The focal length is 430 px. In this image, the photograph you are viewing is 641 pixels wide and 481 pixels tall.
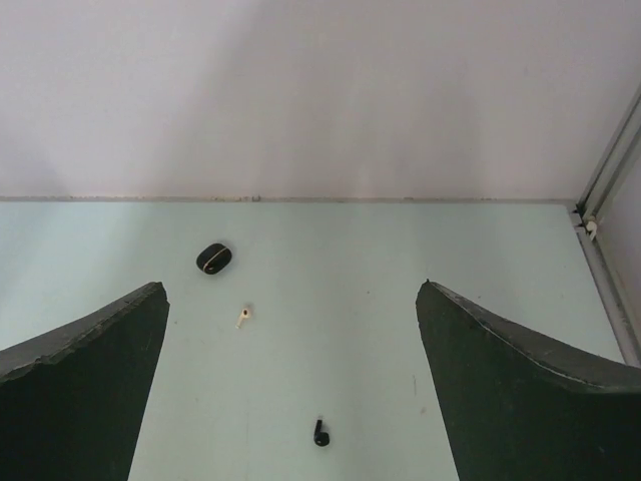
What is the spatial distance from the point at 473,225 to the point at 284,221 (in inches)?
11.89

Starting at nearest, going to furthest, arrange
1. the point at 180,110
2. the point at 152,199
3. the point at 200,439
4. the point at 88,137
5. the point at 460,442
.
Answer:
1. the point at 460,442
2. the point at 200,439
3. the point at 180,110
4. the point at 88,137
5. the point at 152,199

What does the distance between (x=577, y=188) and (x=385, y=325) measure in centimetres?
38.8

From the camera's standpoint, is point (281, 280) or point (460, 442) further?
point (281, 280)

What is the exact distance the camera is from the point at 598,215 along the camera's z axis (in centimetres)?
69.3

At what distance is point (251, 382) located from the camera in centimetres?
54.6

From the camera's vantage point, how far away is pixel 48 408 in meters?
0.075

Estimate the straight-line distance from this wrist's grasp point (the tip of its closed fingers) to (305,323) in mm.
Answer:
458

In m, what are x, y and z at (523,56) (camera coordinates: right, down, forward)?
(0.255, -0.232, 0.559)

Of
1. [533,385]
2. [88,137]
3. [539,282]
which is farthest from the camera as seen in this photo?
[88,137]

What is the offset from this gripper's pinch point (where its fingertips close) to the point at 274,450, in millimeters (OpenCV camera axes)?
(-43, 223, 340)

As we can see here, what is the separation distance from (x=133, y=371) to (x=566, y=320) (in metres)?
0.592

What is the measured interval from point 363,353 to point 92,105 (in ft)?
1.856

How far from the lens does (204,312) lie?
620 mm

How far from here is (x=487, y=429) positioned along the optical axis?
100mm

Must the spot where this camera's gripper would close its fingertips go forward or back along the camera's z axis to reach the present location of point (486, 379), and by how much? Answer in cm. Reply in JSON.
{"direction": "back", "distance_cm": 4.9}

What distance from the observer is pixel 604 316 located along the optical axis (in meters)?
0.572

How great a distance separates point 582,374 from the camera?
74 millimetres

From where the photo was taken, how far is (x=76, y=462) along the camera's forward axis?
8.5cm

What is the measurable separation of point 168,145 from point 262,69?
0.224 meters

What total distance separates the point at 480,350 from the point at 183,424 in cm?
50.1

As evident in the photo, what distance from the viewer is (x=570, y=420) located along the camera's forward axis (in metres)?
0.071

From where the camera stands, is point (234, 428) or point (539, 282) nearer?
point (234, 428)

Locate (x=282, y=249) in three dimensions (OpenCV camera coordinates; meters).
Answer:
(-0.062, 0.014, 0.688)

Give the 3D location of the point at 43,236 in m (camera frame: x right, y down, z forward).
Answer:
(-0.506, -0.007, 0.750)

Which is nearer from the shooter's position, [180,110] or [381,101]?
[381,101]

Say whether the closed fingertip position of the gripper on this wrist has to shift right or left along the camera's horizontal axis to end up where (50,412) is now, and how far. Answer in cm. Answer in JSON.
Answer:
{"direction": "left", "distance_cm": 4.0}
